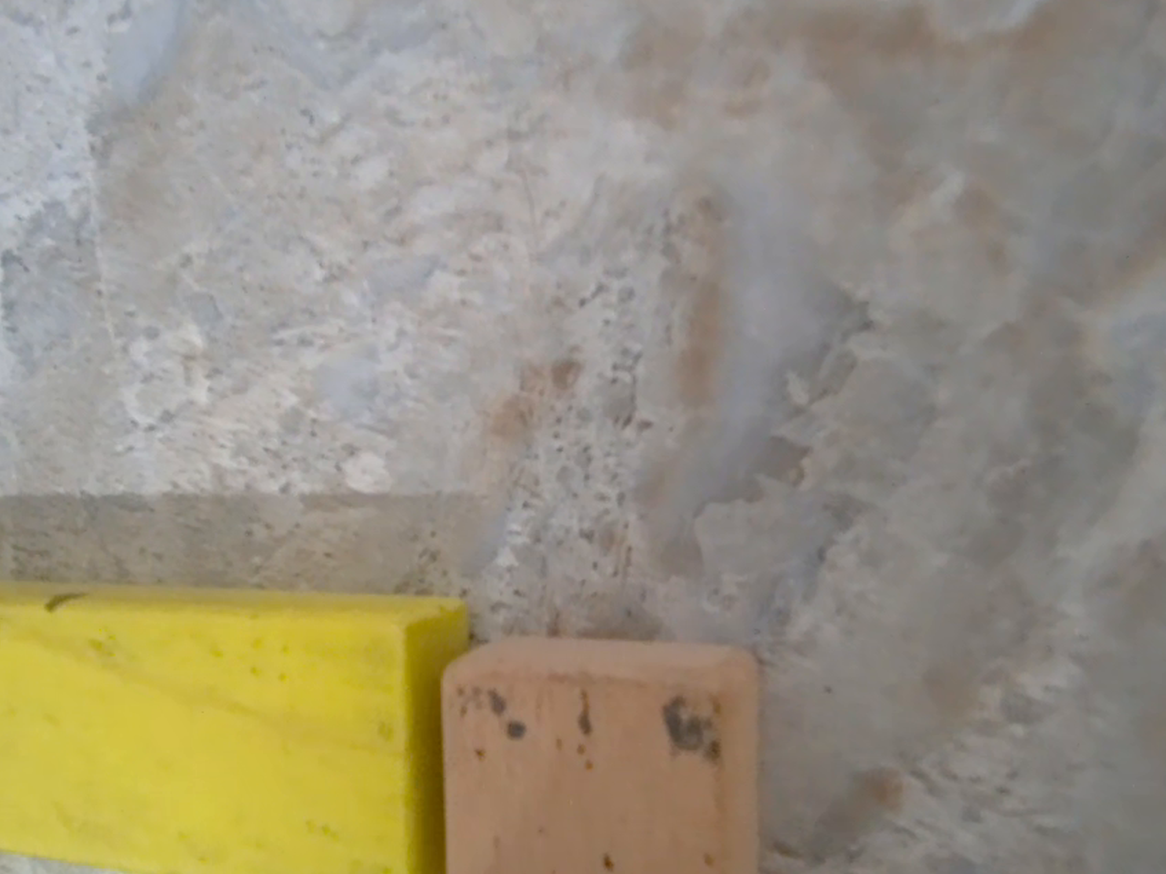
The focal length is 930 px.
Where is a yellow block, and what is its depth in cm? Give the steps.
Location: (197, 735)
Opposite edges: (129, 870), (144, 588)
Size in the image = sqrt((144 - 129)**2 + (870 - 588)**2) = 282 px
True size ~ 3.1 cm
Depth = focal length * true size / size in the image = 930 * 3.1 / 282 = 10.2 cm
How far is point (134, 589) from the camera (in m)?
0.116
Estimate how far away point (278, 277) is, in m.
0.111
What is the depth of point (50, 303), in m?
0.124
